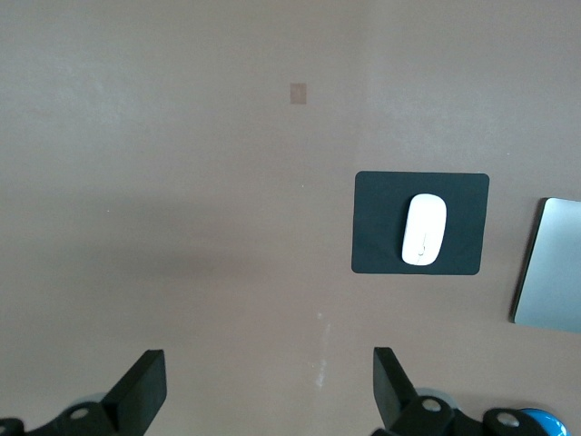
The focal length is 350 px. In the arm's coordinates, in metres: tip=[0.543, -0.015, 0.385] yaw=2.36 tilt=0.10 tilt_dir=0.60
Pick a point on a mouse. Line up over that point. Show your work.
Mouse: at (427, 213)
Going straight down, the gripper lands at: (291, 214)
Offset right in the picture ≈ 0.206 m
Offset up in the picture ≈ 0.000 m
Picture right, in the arm's axes = (cos(yaw), sin(yaw)) = (cos(2.36), sin(2.36)) = (-0.710, 0.704)
Picture up, in the arm's axes = (-sin(yaw), cos(yaw)) = (-0.704, -0.710)
Move = offset right × picture right + offset up × picture up = 0.206 × (-0.710, 0.704) + 0.000 × (-0.704, -0.710) = (-0.146, 0.145) m
Target = tip + move = (0.543, -0.015) + (-0.146, 0.145) = (0.397, 0.130) m
Length of the move = √((-0.146)² + 0.145²) = 0.206 m
Already lined up (within 0.02 m)? 0.206 ≥ 0.02, so no
